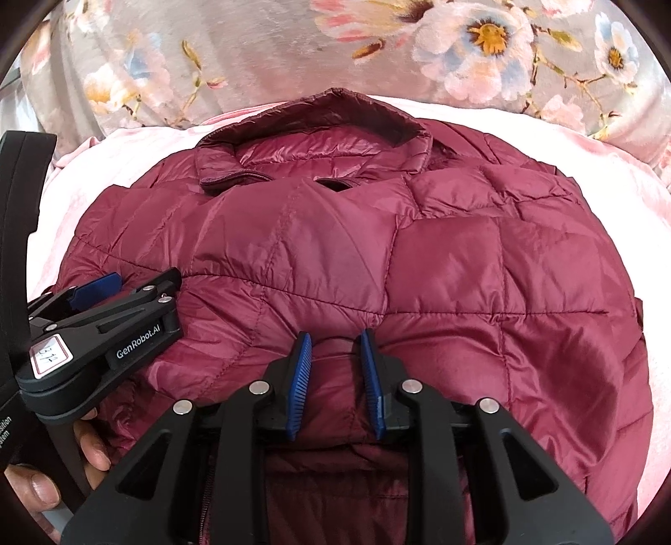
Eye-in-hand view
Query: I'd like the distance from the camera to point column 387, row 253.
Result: 13.2 cm
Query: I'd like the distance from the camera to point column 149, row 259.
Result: 15.9 cm
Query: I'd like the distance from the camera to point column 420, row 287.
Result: 11.7 cm
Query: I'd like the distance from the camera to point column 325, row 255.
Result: 12.8 cm
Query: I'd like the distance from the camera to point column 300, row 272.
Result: 12.6 cm
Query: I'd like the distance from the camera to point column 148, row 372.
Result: 9.8 cm
